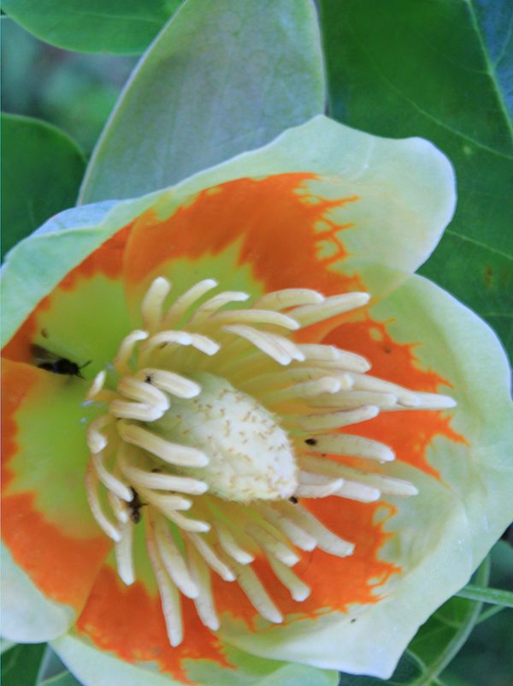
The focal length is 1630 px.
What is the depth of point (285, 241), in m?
0.199
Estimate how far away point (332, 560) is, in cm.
20.0
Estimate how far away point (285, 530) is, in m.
0.195
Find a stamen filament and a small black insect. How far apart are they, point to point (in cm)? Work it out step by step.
Stamen filament: at (166, 592), depth ≈ 18.9 cm
Small black insect: at (56, 362), depth ≈ 19.0 cm
Difference in the image plane ≈ 3.0 cm
Depth difference = 19.0 - 18.9 = 0.1 cm
Distance = √(difference in the image plane² + depth difference²) = √(3.0² + 0.1²) = 3.0 cm
